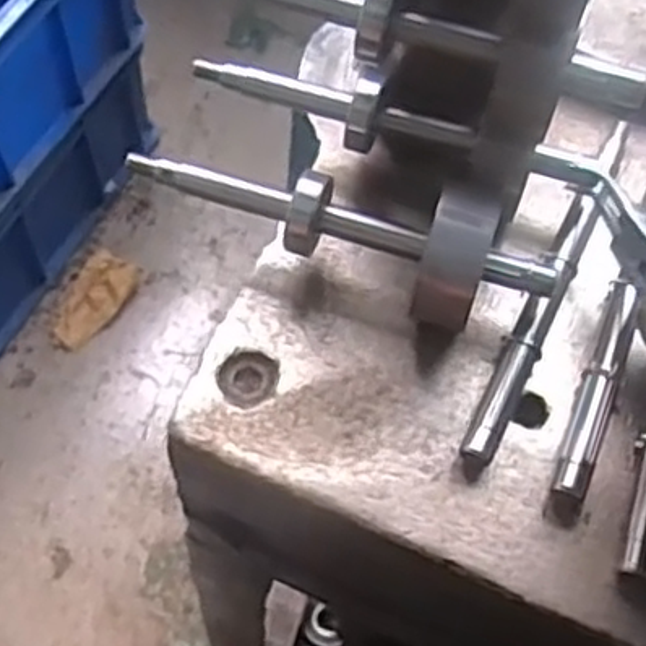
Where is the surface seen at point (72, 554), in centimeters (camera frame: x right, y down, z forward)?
(-19.3, 17.7, 78.5)

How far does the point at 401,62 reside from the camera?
0.391 meters

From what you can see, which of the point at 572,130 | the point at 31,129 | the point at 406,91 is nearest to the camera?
the point at 406,91

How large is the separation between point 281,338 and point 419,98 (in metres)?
0.108

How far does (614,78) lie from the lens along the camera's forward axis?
0.340m

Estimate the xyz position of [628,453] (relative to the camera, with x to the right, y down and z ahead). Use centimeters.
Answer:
(10.8, 4.6, 36.6)

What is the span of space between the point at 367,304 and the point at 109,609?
1.536 ft

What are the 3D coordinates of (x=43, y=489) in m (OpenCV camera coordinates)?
(-0.223, 0.132, 0.809)

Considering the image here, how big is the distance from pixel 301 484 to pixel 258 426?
27 millimetres

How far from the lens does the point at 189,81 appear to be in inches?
39.58

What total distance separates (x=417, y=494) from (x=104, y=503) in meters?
0.508

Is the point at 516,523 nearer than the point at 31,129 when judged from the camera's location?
Yes

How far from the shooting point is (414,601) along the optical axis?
0.744 m

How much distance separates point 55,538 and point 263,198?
491 mm

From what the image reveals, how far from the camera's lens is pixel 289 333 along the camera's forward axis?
385 mm

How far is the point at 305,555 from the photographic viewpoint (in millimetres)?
756

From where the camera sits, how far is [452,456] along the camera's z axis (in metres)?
0.361

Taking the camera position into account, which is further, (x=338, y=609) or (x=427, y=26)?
(x=338, y=609)

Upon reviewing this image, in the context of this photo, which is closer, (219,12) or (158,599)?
(158,599)

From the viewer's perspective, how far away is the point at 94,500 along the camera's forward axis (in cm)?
81.1

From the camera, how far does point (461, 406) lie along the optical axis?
14.62 inches

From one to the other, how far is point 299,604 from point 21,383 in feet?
0.978

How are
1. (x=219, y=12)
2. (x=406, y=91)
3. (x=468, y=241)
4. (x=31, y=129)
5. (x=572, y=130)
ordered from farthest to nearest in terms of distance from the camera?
(x=219, y=12)
(x=31, y=129)
(x=572, y=130)
(x=406, y=91)
(x=468, y=241)
